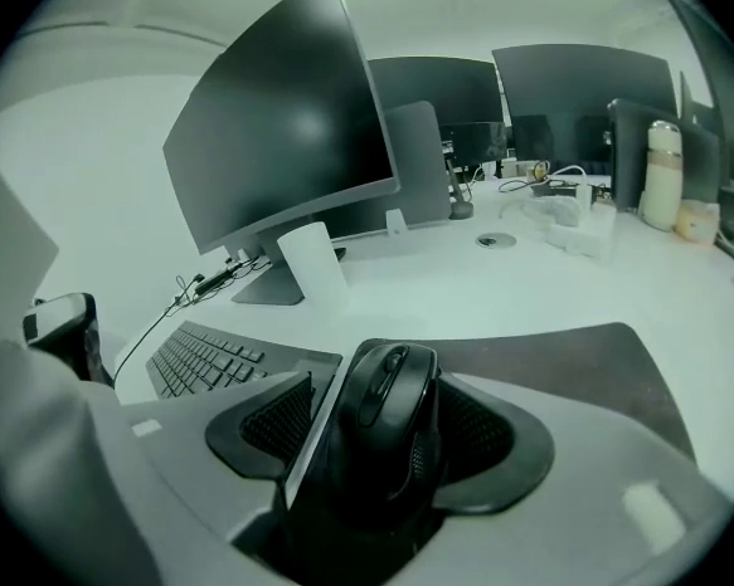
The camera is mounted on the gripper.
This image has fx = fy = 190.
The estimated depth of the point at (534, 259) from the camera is two hundred four millimetres.
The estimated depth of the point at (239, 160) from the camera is two hundred eighteen millimetres.
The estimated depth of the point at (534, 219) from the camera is two hundred ninety-three millimetres.
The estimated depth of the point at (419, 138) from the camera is two hundred eighty millimetres.
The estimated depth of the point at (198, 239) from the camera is three hundred seventy-five millimetres.
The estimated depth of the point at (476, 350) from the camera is one hundred thirty-five millimetres.
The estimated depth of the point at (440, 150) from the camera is two hundred eighty-six millimetres.
